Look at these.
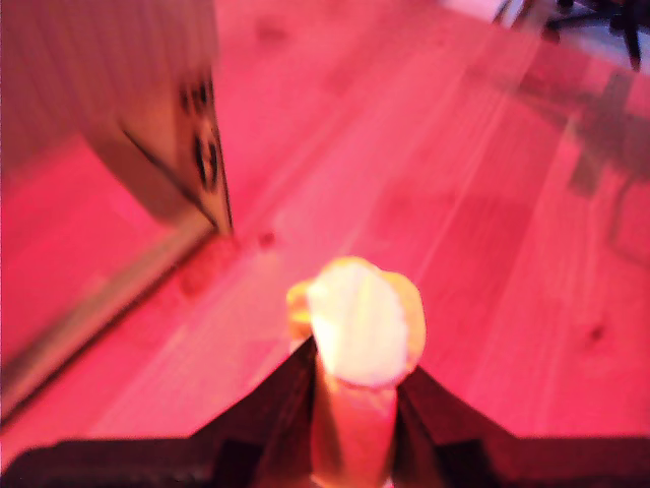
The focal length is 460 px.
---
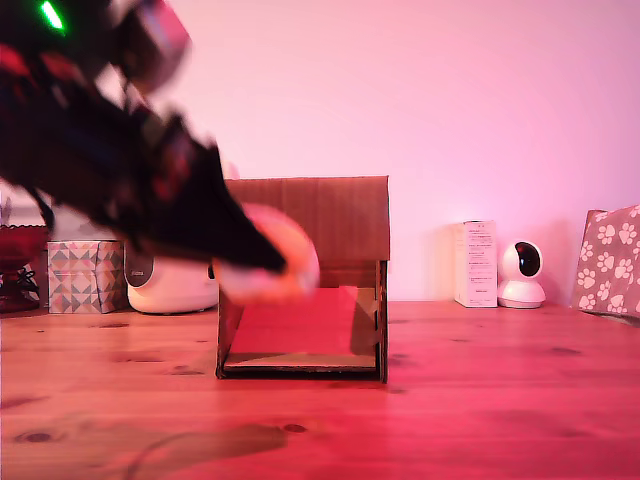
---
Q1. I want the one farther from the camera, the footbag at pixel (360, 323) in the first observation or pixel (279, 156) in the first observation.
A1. pixel (279, 156) in the first observation

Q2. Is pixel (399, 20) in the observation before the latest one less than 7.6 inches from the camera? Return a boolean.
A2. false

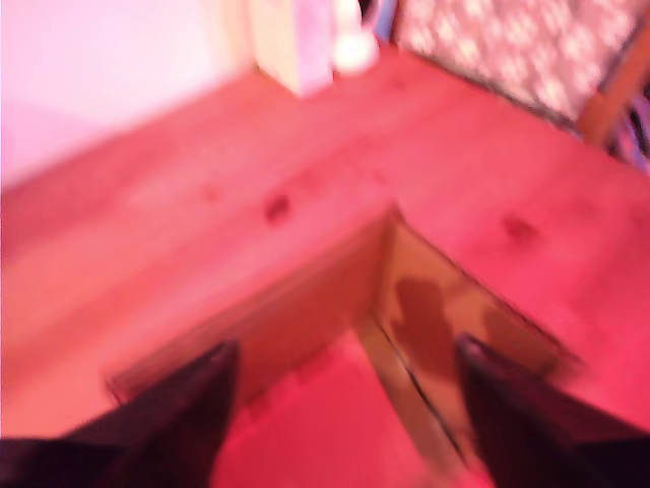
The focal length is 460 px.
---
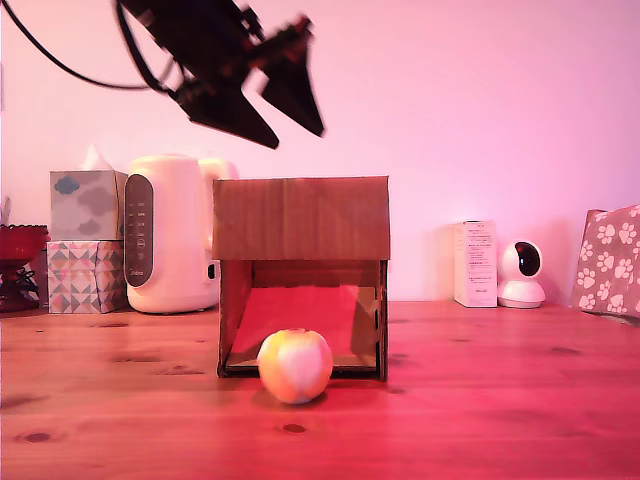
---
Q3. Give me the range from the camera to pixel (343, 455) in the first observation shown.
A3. roughly 3.6 inches

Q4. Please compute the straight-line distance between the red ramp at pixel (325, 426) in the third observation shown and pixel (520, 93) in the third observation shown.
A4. roughly 19.3 inches

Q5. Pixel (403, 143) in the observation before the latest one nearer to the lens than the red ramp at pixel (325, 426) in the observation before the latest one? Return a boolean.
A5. false

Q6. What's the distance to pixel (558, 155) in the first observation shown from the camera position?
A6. roughly 13.5 inches

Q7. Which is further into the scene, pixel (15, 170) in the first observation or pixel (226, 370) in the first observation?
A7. pixel (226, 370) in the first observation

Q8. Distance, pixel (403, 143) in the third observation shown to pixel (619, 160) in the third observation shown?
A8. roughly 8.9 inches

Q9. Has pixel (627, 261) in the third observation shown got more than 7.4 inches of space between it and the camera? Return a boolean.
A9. true

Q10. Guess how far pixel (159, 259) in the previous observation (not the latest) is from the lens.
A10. roughly 16.5 inches

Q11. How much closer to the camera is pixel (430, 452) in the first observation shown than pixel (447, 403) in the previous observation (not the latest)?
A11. 9.0 inches

